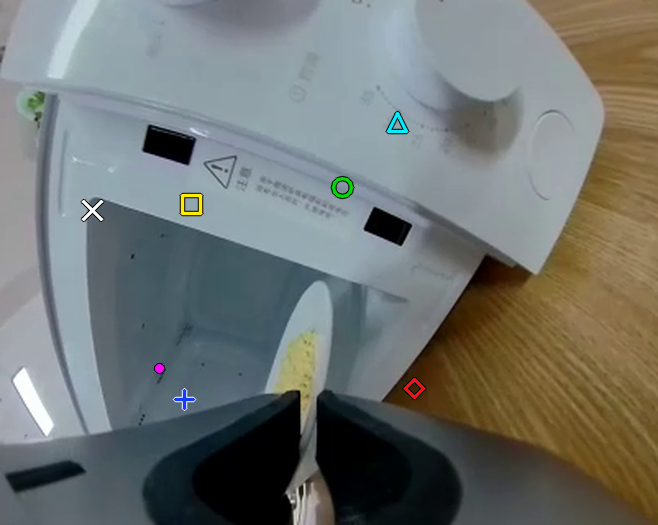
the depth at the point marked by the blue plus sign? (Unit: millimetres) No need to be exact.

~291 mm

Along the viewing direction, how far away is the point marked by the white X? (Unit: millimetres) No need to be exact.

~92 mm

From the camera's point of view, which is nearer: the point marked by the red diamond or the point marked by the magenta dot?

the point marked by the red diamond

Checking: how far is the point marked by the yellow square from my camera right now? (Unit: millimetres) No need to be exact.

~96 mm

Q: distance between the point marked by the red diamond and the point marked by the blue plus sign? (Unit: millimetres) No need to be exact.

~311 mm

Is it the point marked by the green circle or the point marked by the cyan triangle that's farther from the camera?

the point marked by the green circle

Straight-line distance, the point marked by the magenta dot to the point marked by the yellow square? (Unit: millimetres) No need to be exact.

~323 mm

